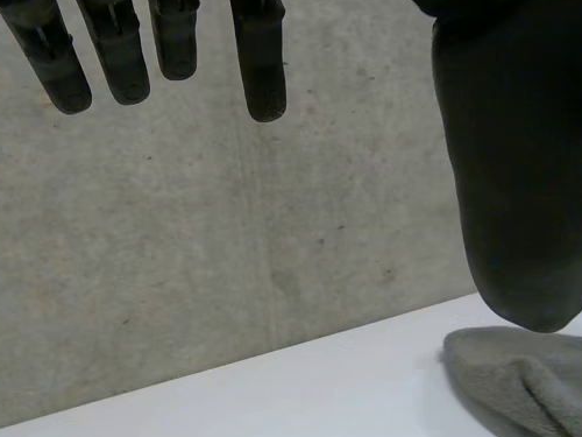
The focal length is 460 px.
What is the distance between the towel at (560, 408) and the point at (292, 155), measured point to point?
A. 2087 millimetres
B. 964 millimetres
C. 445 millimetres
D. 4518 millimetres
C
what depth is the point at (292, 155) at
A. 1797 millimetres
B. 685 millimetres
C. 1110 millimetres
D. 2909 millimetres
B
Find the distance between the towel at (560, 408) and the camera.
A. 240 millimetres
B. 419 millimetres
C. 734 millimetres
B
Looking at this photo, what's the depth of the point at (151, 434)?
A. 282 millimetres
B. 150 millimetres
C. 528 millimetres
C
Can you tell how far the point at (274, 163) is from the camera?
A. 1833 millimetres
B. 676 millimetres
C. 1113 millimetres
D. 410 millimetres
B
What distance separates the point at (423, 324) from the camera?
A. 341 millimetres
B. 158 millimetres
C. 736 millimetres
D. 1589 millimetres
C
